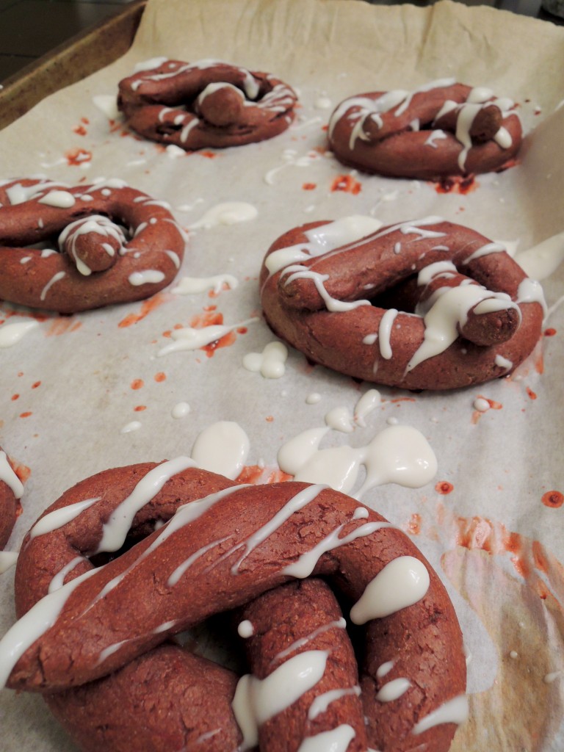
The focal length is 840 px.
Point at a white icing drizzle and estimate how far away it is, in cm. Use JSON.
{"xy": [346, 460], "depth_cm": 24.4}
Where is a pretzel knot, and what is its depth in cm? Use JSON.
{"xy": [401, 302], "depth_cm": 27.5}
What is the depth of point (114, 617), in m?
0.184
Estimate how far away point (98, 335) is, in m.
0.286
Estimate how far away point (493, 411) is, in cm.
25.6
